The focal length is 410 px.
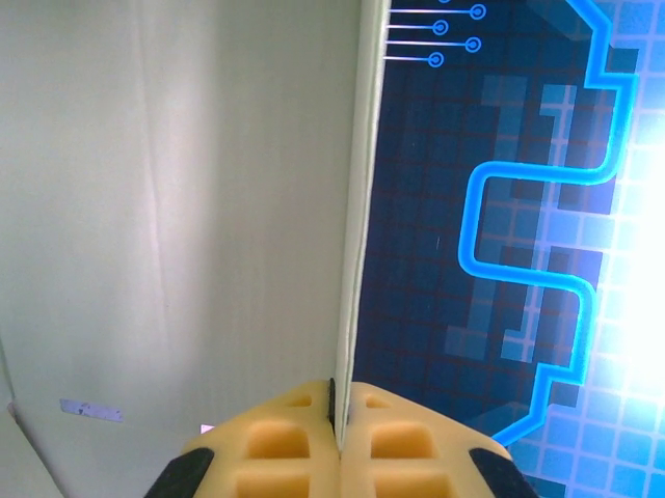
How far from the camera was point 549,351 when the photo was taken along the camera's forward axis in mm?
451

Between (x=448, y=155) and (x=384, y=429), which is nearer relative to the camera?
(x=384, y=429)

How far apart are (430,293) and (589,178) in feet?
0.693

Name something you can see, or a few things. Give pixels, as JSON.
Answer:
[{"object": "paper box", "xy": [187, 208]}]

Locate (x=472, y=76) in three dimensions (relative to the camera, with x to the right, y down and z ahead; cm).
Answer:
(15.7, -20.2, 46.0)

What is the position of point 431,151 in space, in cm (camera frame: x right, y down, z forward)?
(11.4, -11.8, 47.3)

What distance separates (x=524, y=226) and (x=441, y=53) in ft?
0.724

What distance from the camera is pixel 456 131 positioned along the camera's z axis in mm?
466

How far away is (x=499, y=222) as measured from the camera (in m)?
0.459

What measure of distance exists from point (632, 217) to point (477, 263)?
0.165 meters

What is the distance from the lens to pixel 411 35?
47.3cm

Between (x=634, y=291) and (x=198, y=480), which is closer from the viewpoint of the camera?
(x=198, y=480)

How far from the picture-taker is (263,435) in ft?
0.232

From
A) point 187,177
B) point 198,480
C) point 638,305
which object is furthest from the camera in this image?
point 638,305

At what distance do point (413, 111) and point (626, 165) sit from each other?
9.23 inches

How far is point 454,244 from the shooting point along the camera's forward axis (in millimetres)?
471

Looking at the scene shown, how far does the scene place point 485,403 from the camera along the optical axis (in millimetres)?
469

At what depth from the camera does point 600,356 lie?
1.441 ft
